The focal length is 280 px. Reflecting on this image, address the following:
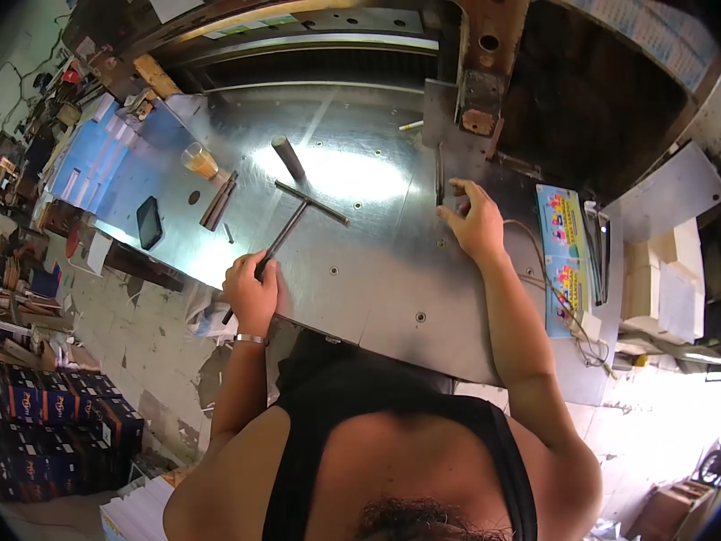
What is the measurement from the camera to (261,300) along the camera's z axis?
0.450 m

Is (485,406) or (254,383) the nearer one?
(485,406)

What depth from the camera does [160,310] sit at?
4.384 ft

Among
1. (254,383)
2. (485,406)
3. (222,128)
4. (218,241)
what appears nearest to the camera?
(485,406)

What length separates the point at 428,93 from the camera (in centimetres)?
39.7

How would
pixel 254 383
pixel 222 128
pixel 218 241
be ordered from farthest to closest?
pixel 222 128 > pixel 218 241 > pixel 254 383

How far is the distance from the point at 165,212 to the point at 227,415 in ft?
1.805

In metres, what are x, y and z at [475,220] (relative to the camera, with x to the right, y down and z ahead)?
(0.182, -0.078, 0.411)

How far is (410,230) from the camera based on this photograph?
1.633 ft

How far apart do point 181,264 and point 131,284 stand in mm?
1391

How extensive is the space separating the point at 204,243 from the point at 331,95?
1.568 ft

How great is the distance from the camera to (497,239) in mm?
412

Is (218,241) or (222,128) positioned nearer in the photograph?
(218,241)

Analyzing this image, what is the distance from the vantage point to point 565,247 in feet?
1.413

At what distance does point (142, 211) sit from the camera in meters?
0.596

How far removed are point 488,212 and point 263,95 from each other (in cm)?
66.2

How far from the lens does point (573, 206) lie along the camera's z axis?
0.443 meters

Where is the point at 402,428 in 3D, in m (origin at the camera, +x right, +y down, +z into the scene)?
(0.036, 0.132, 0.205)

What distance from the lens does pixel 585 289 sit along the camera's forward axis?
408 millimetres

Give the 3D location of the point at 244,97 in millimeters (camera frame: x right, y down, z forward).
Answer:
(-334, -508, 652)

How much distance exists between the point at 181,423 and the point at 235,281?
4.438 ft

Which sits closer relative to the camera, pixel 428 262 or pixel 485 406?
pixel 485 406

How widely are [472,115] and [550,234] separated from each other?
0.273m
